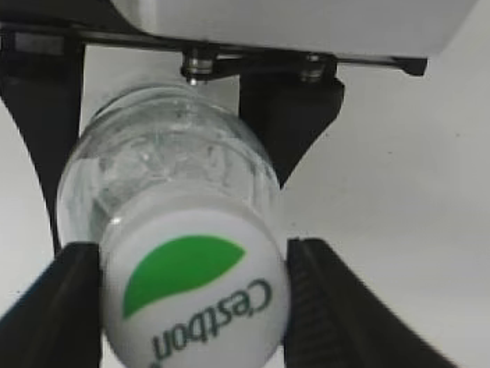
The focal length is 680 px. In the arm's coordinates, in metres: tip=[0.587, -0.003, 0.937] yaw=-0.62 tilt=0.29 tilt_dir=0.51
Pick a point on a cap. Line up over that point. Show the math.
Cap: at (194, 315)
Spot straight below the gripper: (194, 291)
Error right in the picture ~ -0.002 m
Error up in the picture ~ 0.001 m
Picture right, in the arm's axes = (cos(yaw), sin(yaw)) = (cos(-0.62), sin(-0.62)) = (0.814, -0.581)
Picture up, in the arm's axes = (-sin(yaw), cos(yaw)) = (0.581, 0.814)
Move = error right * picture right + error up * picture up = -0.002 * (0.814, -0.581) + 0.001 * (0.581, 0.814) = (-0.001, 0.002) m
Target = tip + move = (0.587, -0.003) + (-0.001, 0.002) = (0.586, -0.001) m
Length of the move = sqrt((-0.001)**2 + 0.002**2) = 0.002 m
Lined up before the move (within 0.02 m)? 0.002 < 0.02, so yes
